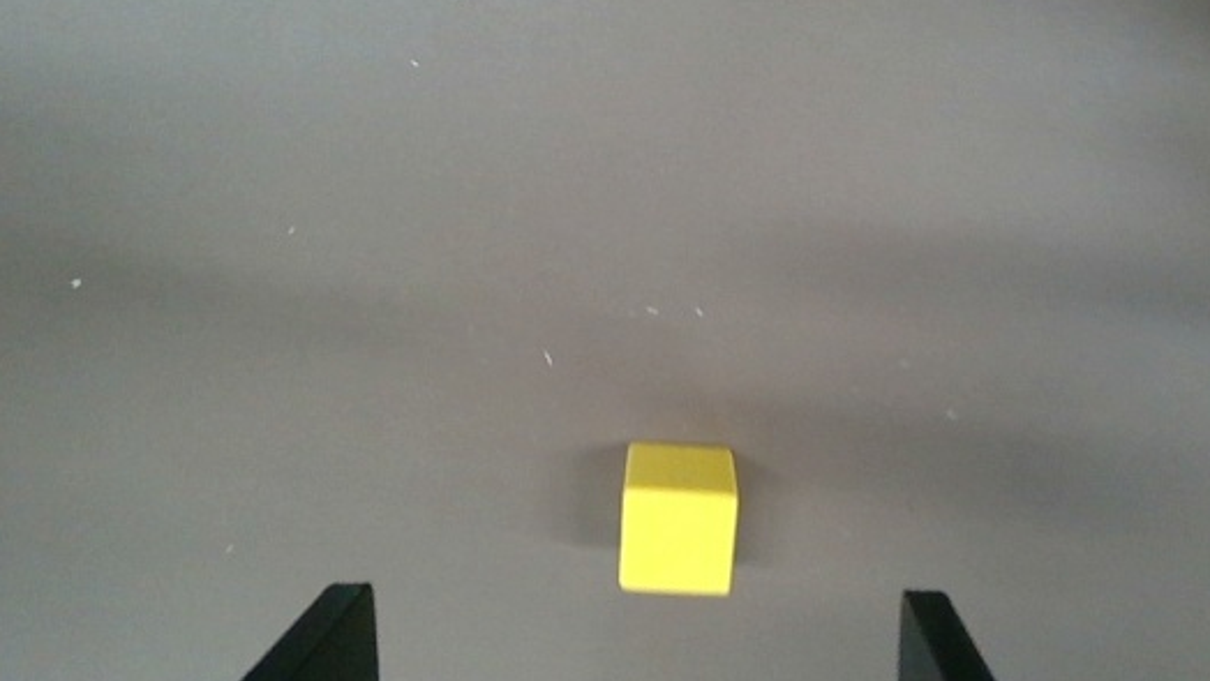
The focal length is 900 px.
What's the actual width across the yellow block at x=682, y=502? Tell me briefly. About 1.9 inches across.
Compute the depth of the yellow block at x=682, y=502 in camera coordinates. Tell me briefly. 15.2 inches from the camera.
